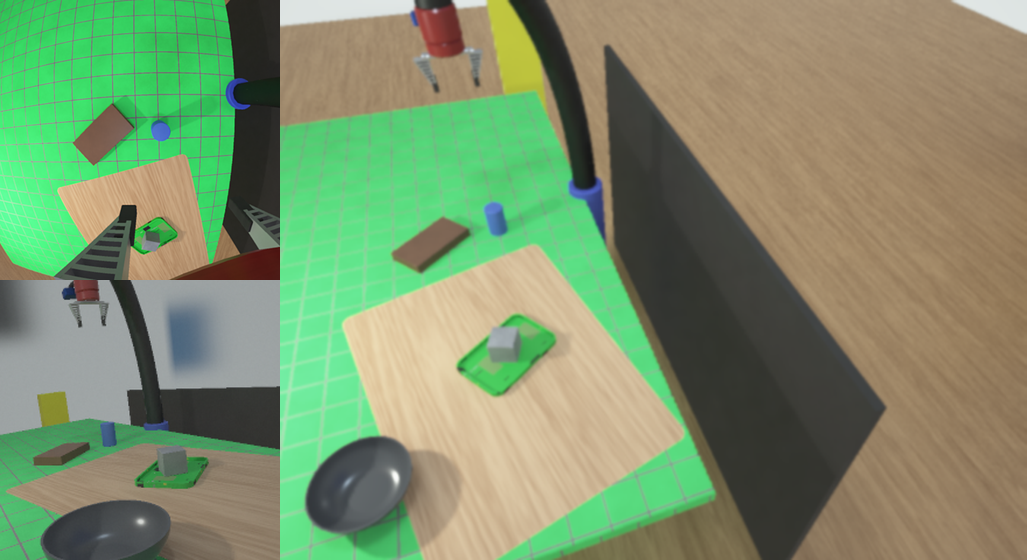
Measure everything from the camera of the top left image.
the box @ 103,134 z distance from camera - 436mm.
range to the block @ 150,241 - 470mm.
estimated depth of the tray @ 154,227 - 513mm.
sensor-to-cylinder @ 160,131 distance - 382mm.
